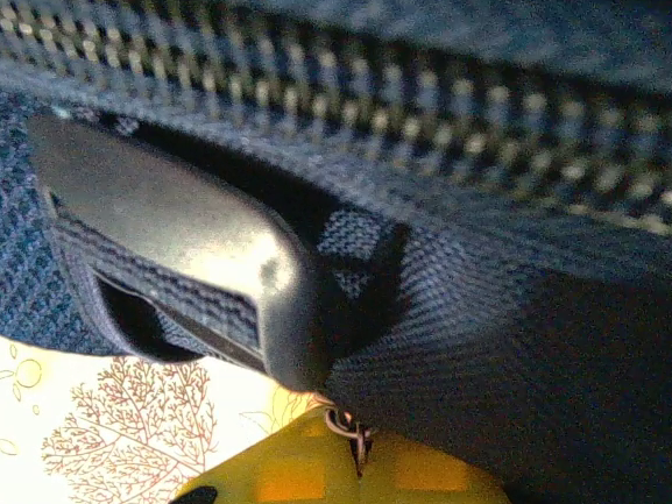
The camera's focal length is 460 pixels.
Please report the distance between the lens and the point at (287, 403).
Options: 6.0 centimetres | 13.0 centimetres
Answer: 13.0 centimetres
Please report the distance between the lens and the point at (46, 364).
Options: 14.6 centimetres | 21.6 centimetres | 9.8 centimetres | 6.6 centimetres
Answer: 14.6 centimetres
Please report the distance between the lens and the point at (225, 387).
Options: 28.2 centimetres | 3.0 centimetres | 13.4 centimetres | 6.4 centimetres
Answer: 13.4 centimetres
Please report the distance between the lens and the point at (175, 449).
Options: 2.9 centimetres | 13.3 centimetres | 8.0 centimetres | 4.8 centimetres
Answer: 13.3 centimetres
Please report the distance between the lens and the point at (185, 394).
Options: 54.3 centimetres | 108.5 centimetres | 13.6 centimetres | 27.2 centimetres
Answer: 13.6 centimetres
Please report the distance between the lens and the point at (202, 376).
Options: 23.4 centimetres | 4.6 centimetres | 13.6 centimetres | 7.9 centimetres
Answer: 13.6 centimetres
